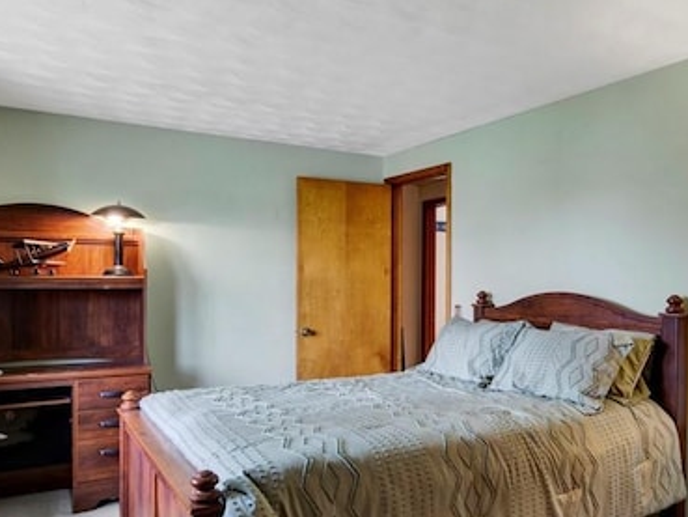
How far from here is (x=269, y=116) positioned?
159 inches

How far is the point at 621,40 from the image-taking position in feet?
8.23

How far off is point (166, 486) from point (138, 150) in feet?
9.40

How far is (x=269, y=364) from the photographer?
4713 millimetres

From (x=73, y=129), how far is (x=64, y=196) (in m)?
0.44

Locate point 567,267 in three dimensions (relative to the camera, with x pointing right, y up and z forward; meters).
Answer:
(1.28, -0.05, 3.28)

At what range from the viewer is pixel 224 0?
2411 millimetres

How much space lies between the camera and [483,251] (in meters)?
4.00

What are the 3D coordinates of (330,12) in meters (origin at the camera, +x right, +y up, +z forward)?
(-0.04, 0.97, 2.45)

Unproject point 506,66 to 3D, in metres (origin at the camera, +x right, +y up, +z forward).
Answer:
(0.81, 0.94, 2.91)

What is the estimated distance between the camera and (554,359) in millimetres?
2719

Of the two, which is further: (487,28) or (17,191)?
(17,191)

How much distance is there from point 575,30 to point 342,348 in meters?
3.09

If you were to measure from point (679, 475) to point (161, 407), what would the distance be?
92.8 inches

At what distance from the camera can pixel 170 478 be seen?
6.42ft

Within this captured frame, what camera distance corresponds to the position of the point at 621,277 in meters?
2.94

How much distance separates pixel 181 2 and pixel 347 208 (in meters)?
2.62

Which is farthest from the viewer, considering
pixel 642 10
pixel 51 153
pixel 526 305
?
pixel 51 153

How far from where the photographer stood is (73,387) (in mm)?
3638

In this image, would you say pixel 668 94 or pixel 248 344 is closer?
pixel 668 94

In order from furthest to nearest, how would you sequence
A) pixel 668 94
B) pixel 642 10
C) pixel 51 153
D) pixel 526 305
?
1. pixel 51 153
2. pixel 526 305
3. pixel 668 94
4. pixel 642 10

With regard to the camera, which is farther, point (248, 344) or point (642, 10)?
point (248, 344)

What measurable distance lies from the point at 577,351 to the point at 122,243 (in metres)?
2.97
